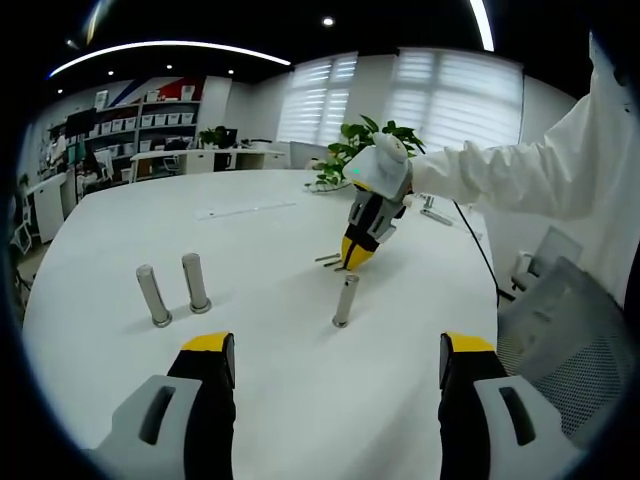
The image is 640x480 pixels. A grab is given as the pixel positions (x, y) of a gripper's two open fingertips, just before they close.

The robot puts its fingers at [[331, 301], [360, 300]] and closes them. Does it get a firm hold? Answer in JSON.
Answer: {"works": true}

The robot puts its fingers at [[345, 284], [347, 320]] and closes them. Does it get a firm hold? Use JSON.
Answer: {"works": true}

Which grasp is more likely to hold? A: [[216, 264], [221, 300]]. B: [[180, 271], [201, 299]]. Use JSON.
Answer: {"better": "B", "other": "slips"}

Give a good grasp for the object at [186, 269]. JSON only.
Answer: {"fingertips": [[175, 296], [214, 271]]}

